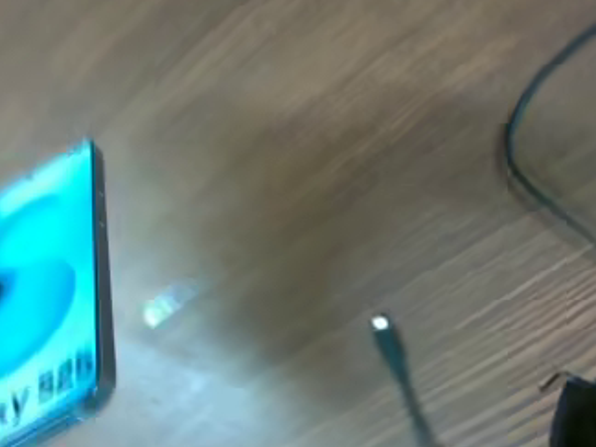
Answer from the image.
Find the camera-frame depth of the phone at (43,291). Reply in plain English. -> It's roughly 8.0 inches from the lens.
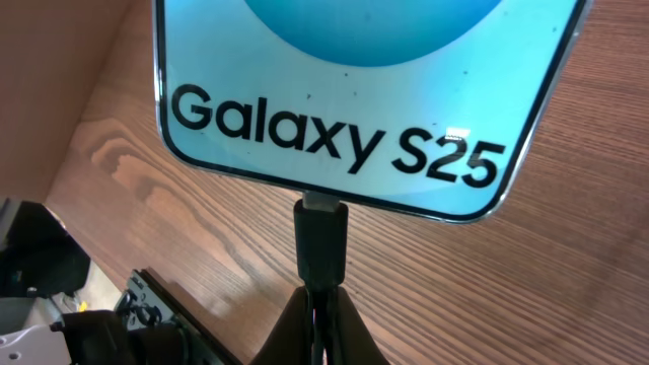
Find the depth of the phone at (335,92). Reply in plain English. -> It's roughly 2.3 inches from the lens.
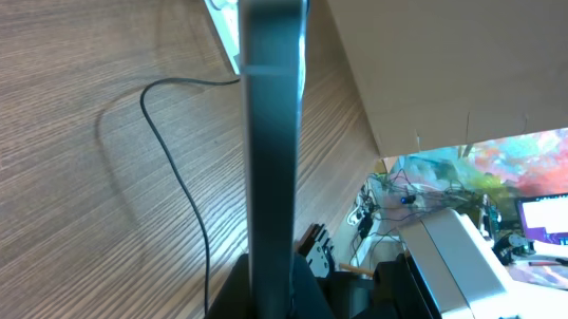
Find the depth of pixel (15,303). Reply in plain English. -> It's roughly 11.4 inches from the lens.
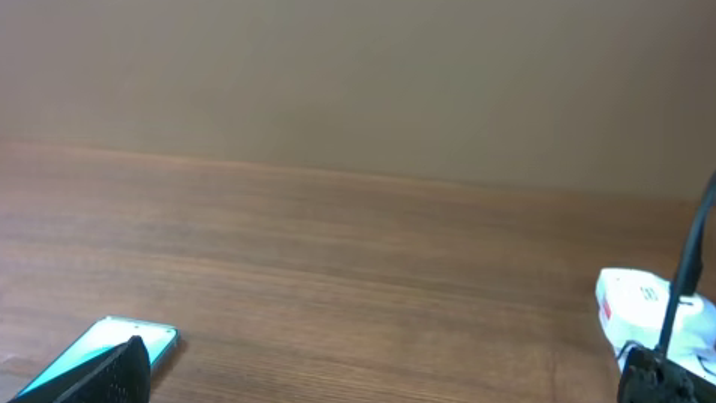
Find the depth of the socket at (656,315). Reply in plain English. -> It's roughly 12.3 inches from the lens.
